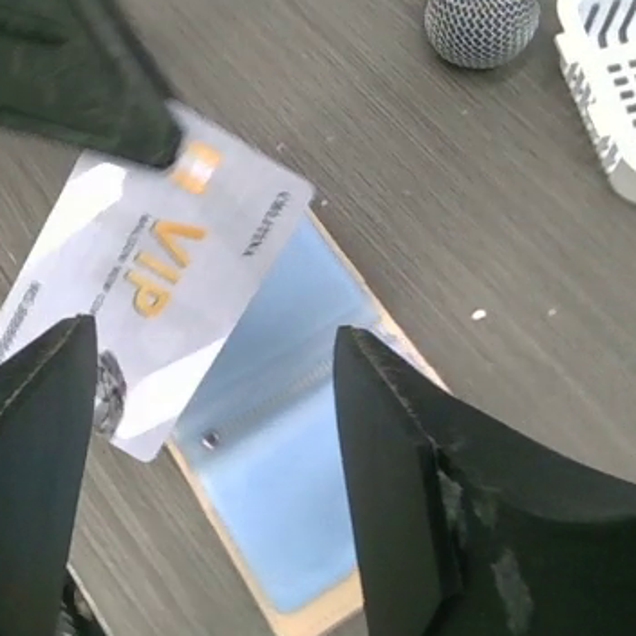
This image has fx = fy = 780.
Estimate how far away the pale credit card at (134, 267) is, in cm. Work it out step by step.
True span ≈ 5.5 cm
Endpoints: (49, 215), (234, 328)
Apparent span = sqrt((234 - 49)^2 + (328 - 215)^2) = 217 px
Distance = focal length * true span / apparent span = 780 * 5.5 / 217 = 19.8 cm
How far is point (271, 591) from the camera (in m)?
0.28
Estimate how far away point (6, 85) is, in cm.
18.0
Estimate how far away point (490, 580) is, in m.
0.06
